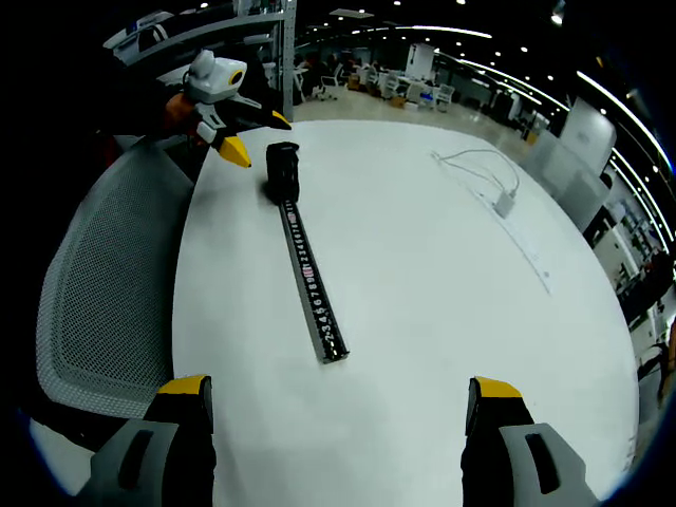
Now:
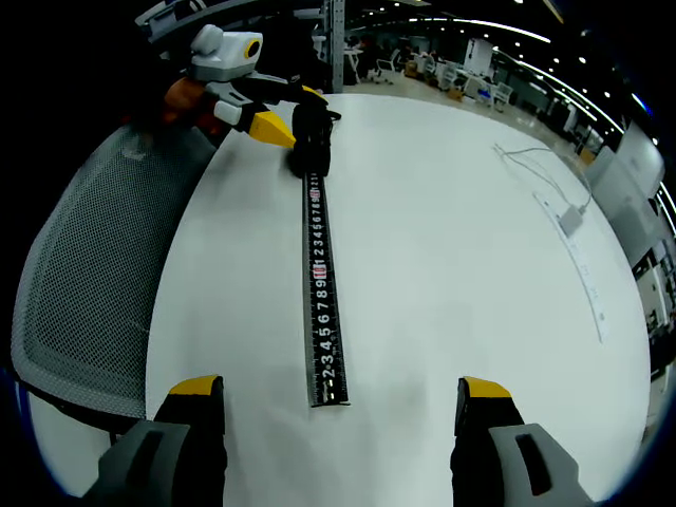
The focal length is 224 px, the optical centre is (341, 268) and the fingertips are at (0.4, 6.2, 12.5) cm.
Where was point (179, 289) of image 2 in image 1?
[192, 304]
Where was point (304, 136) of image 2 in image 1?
[278, 171]
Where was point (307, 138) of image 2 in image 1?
[282, 173]
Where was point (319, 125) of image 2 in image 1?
[288, 159]
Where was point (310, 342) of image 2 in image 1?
[312, 324]
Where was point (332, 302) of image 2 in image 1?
[321, 290]
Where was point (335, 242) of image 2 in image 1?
[313, 251]
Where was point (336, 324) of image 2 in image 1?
[327, 304]
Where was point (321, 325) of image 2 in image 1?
[317, 307]
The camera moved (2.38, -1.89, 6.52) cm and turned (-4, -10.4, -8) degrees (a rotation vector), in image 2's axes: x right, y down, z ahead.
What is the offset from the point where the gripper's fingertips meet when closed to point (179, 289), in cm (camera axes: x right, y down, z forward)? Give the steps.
Same point in image 1: (192, 304)
Lens distortion: too large to triangulate
Estimated depth ~ 16.9 cm
Right of the camera ~ -15.2 cm
Down from the camera ~ 2.0 cm
From the fingertips = (right, down, depth) - fingertips = (-15.2, 2.0, 16.9) - (0.4, 6.2, 12.5) = (-15.6, -4.2, 4.4) cm
Between the fingers? no
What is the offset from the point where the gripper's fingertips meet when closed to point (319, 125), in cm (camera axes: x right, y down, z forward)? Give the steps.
Same point in image 1: (288, 159)
Lens distortion: too large to triangulate
Estimated depth ~ 22.4 cm
Right of the camera ~ -2.6 cm
Down from the camera ~ -16.9 cm
From the fingertips = (right, down, depth) - fingertips = (-2.6, -16.9, 22.4) - (0.4, 6.2, 12.5) = (-3.0, -23.1, 9.9) cm
Between the fingers? no
